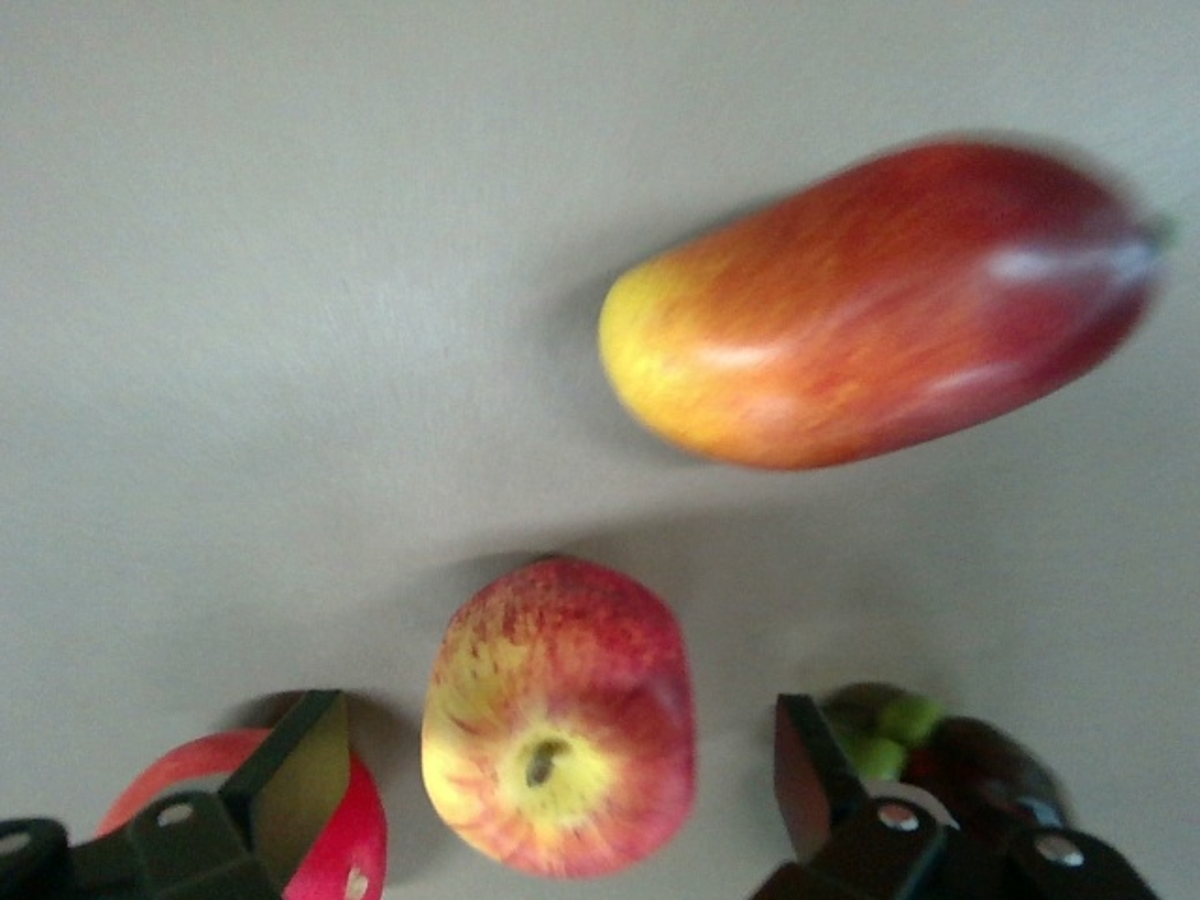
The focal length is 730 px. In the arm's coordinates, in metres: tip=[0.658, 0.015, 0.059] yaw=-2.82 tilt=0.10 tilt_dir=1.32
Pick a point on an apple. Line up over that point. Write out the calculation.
Apple: pixel (559, 720)
Spot straight below the gripper: (560, 732)
Gap right in the picture ≈ 0.000 m
Gap up in the picture ≈ 0.004 m
Picture right, in the arm's axes = (cos(yaw), sin(yaw)) = (cos(-2.82), sin(-2.82)) = (-0.949, -0.316)
Picture up, in the arm's axes = (-sin(yaw), cos(yaw)) = (0.316, -0.949)
Move = gap right · picture right + gap up · picture up = 0.000 · (-0.949, -0.316) + 0.004 · (0.316, -0.949) = (0.001, -0.004) m
Goal = tip + move = (0.658, 0.015) + (0.001, -0.004) = (0.659, 0.011) m
Distance to move = √(0.001² + (-0.004)²) = 0.004 m
Already lined up (within 0.02 m)? 0.004 < 0.02, so yes
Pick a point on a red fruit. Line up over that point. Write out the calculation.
Red fruit: pixel (344, 867)
Spot straight below the gripper: (560, 732)
Gap right in the picture ≈ -0.061 m
Gap up in the picture ≈ -0.050 m
Picture right, in the arm's axes = (cos(yaw), sin(yaw)) = (cos(-2.82), sin(-2.82)) = (-0.949, -0.316)
Picture up, in the arm's axes = (-sin(yaw), cos(yaw)) = (0.316, -0.949)
Move = gap right · picture right + gap up · picture up = -0.061 · (-0.949, -0.316) + (-0.050) · (0.316, -0.949) = (0.042, 0.067) m
Goal = tip + move = (0.658, 0.015) + (0.042, 0.067) = (0.700, 0.082) m
Distance to move = √(0.042² + 0.067²) = 0.079 m
Already lined up (within 0.02 m)? 0.079 ≥ 0.02, so no
